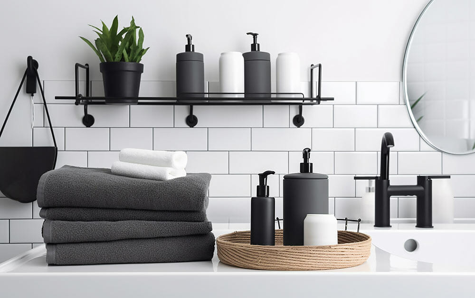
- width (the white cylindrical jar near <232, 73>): 0.07 meters.
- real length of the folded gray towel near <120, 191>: 0.34 meters.
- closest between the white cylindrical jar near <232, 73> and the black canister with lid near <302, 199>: The black canister with lid.
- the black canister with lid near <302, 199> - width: 0.09 meters.
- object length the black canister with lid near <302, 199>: 0.19 meters.
